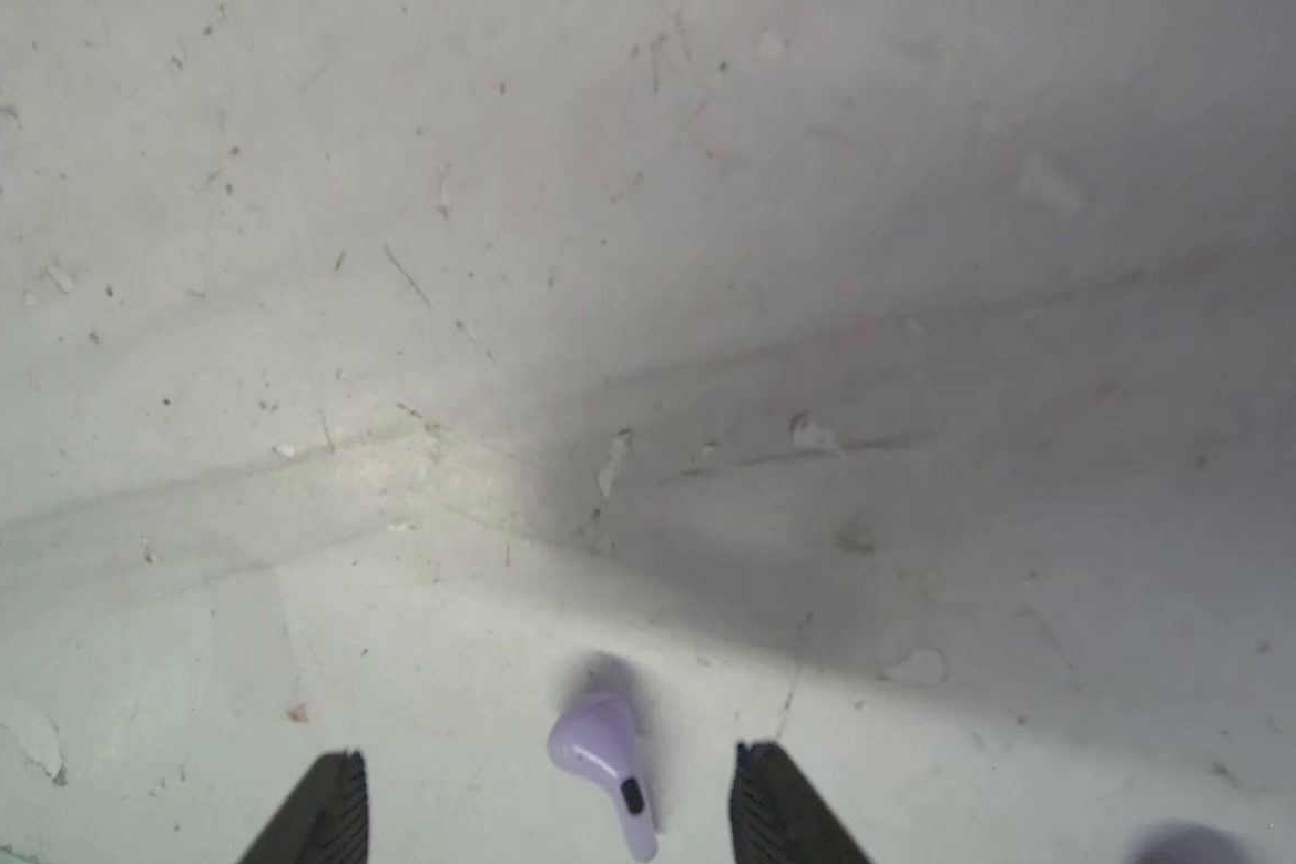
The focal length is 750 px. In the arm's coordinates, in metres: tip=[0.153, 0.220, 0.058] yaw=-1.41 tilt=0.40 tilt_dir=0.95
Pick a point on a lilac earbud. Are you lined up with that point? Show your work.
Lilac earbud: pixel (595, 733)
Where the gripper would land: (603, 611)
Offset right in the picture ≈ 0.000 m
Offset up in the picture ≈ -0.016 m
Picture right, in the arm's axes = (cos(yaw), sin(yaw)) = (cos(-1.41), sin(-1.41)) = (0.160, -0.987)
Picture up, in the arm's axes = (-sin(yaw), cos(yaw)) = (0.987, 0.160)
Move = offset right × picture right + offset up × picture up = 0.000 × (0.160, -0.987) + (-0.016) × (0.987, 0.160) = (-0.016, -0.003) m
Goal = tip + move = (0.153, 0.220) + (-0.016, -0.003) = (0.137, 0.217) m
Distance to move = √((-0.016)² + (-0.003)²) = 0.016 m
Lined up (within 0.02 m)? 0.016 < 0.02, so yes
